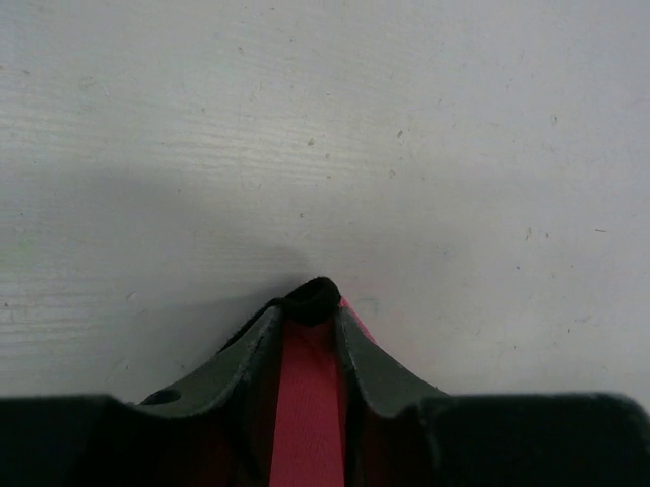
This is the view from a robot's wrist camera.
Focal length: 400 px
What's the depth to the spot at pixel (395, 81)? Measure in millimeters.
About 177 mm
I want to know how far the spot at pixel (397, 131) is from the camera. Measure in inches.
About 7.1 in
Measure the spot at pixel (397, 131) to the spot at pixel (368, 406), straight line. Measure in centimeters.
About 14.5 cm
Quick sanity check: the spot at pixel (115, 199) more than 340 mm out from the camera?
No
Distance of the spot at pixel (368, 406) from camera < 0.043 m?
No
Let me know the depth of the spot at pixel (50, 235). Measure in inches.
About 5.3 in
